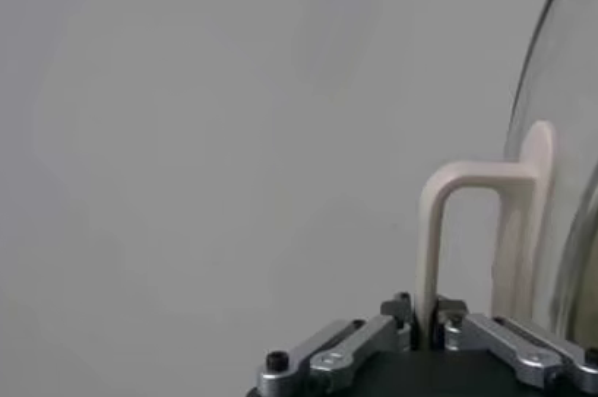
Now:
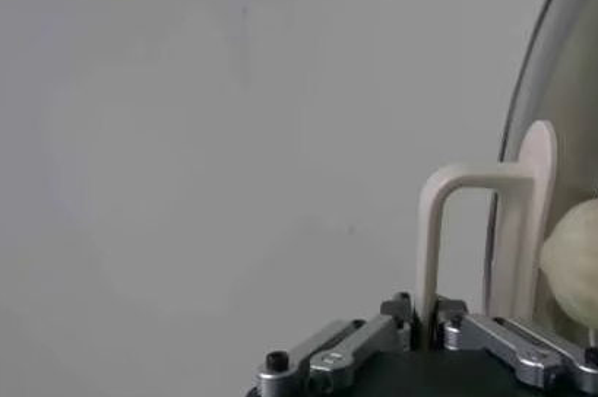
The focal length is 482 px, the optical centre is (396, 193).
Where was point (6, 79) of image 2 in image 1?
[76, 16]
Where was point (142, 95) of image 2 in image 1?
[209, 57]
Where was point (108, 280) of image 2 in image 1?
[136, 237]
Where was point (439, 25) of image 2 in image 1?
[515, 44]
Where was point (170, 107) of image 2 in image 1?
[235, 74]
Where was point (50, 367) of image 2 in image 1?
[57, 314]
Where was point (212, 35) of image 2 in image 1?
[292, 12]
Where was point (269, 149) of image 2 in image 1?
[325, 134]
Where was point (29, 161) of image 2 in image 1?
[81, 102]
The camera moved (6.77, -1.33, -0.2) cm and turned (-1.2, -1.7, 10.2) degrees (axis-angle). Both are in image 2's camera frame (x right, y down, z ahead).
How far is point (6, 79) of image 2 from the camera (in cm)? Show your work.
In image 1: (76, 16)
Lens distortion: small
Without the rotation = (76, 16) rotated by (1.2, 1.7, -10.2) degrees = (68, 66)
Shift in x = 68 - 6 = 62 px
Pixels from centre = 68 - 396 = -328 px
Depth = (focal length × move right - pixels from centre × move ahead) / shift = (482 × 6.77 - (-328) × (-0.2)) / 62 = (3263.14 - 65.6) / 62 = 3197.54 / 62 = 51.6 cm
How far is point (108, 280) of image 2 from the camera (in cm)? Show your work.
In image 1: (136, 237)
Lens distortion: small
Without the rotation = (136, 237) rotated by (1.2, 1.7, -10.2) degrees = (165, 270)
Shift in x = 165 - 108 = 57 px
Pixels from centre = 165 - 396 = -231 px
Depth = (focal length × move right - pixels from centre × move ahead) / shift = (482 × 6.77 - (-231) × (-0.2)) / 57 = (3263.14 - 46.2) / 57 = 3216.94 / 57 = 56.4 cm
